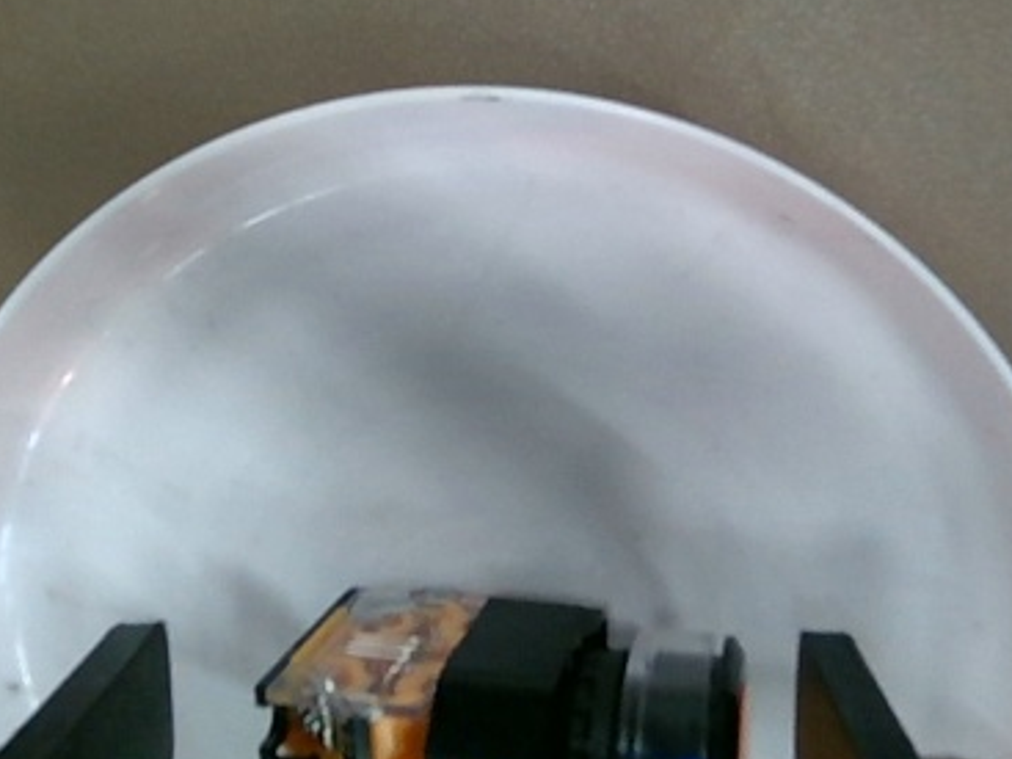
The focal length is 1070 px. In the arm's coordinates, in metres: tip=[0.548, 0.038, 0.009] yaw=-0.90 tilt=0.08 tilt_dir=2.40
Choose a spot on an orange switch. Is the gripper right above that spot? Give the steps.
Orange switch: at (503, 741)
Spot straight below the gripper: (493, 658)
Offset right in the picture ≈ 0.004 m
Offset up in the picture ≈ 0.000 m
Picture right, in the arm's axes = (cos(yaw), sin(yaw)) = (cos(-0.90), sin(-0.90)) = (0.622, -0.783)
Picture up, in the arm's axes = (-sin(yaw), cos(yaw)) = (0.783, 0.622)
Move = offset right × picture right + offset up × picture up = 0.004 × (0.622, -0.783) + 0.000 × (0.783, 0.622) = (0.002, -0.003) m
New position = tip + move = (0.548, 0.038) + (0.002, -0.003) = (0.550, 0.035) m
Length of the move = √(0.002² + (-0.003)²) = 0.004 m
Lined up (within 0.02 m)? 0.004 < 0.02, so yes
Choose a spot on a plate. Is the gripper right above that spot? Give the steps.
Plate: at (503, 351)
Spot straight below the gripper: (493, 658)
Offset right in the picture ≈ 0.000 m
Offset up in the picture ≈ 0.046 m
Picture right, in the arm's axes = (cos(yaw), sin(yaw)) = (cos(-0.90), sin(-0.90)) = (0.622, -0.783)
Picture up, in the arm's axes = (-sin(yaw), cos(yaw)) = (0.783, 0.622)
Move = offset right × picture right + offset up × picture up = 0.000 × (0.622, -0.783) + 0.046 × (0.783, 0.622) = (0.036, 0.029) m
New position = tip + move = (0.548, 0.038) + (0.036, 0.029) = (0.584, 0.067) m
Length of the move = √(0.036² + 0.029²) = 0.046 m
Lined up (within 0.02 m)? 0.046 ≥ 0.02, so no
